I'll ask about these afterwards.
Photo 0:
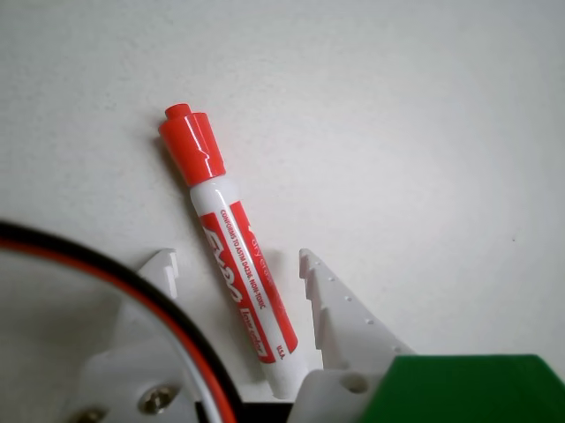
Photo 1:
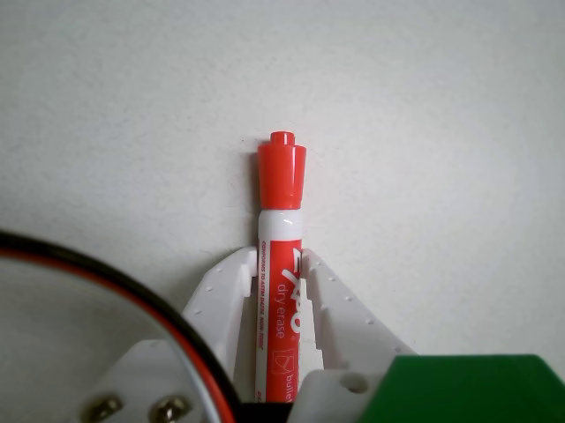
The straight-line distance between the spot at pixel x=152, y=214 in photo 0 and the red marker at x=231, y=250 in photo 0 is 3.9 cm.
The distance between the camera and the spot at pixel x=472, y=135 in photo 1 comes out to 14.5 cm.
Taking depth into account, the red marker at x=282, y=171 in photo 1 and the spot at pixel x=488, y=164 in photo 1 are 10.3 cm apart.
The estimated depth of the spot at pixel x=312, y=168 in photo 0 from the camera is 15.3 cm.
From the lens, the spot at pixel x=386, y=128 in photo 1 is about 13.7 cm away.
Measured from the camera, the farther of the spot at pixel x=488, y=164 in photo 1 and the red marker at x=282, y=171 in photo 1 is the spot at pixel x=488, y=164 in photo 1.
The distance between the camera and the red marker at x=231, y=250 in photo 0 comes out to 12.6 cm.
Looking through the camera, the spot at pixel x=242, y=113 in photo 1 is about 12.5 cm away.
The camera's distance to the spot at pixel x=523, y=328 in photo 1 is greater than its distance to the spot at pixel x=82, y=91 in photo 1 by 4.8 cm.
